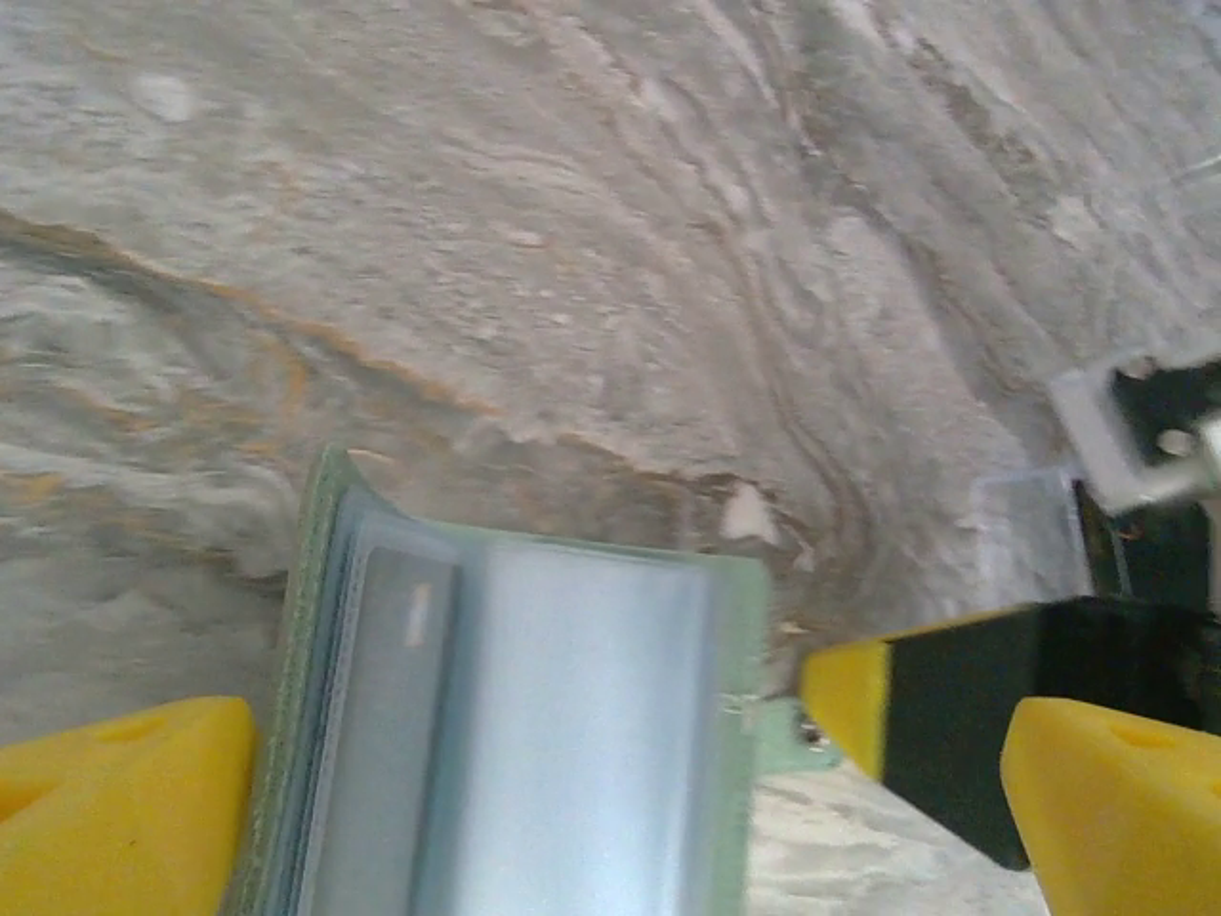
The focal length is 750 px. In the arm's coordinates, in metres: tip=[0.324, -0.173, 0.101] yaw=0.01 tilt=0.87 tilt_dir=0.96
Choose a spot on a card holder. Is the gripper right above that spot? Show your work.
Card holder: pixel (554, 707)
Spot straight below the gripper: (421, 697)
Offset right in the image ~ 0.026 m
Offset up in the image ~ -0.002 m
Image right, in the arm's axes = (cos(yaw), sin(yaw)) = (cos(0.01), sin(0.01)) = (1.000, 0.010)
Image up, in the arm's axes = (-sin(yaw), cos(yaw)) = (-0.010, 1.000)
Move = offset right * image right + offset up * image up = 0.026 * (1.000, 0.010) + (-0.002) * (-0.010, 1.000) = (0.026, -0.002) m
Goal = tip + move = (0.324, -0.173) + (0.026, -0.002) = (0.350, -0.175) m
Distance to move = sqrt(0.026**2 + (-0.002)**2) = 0.026 m
Lined up (within 0.02 m)? 0.026 >= 0.02, so no
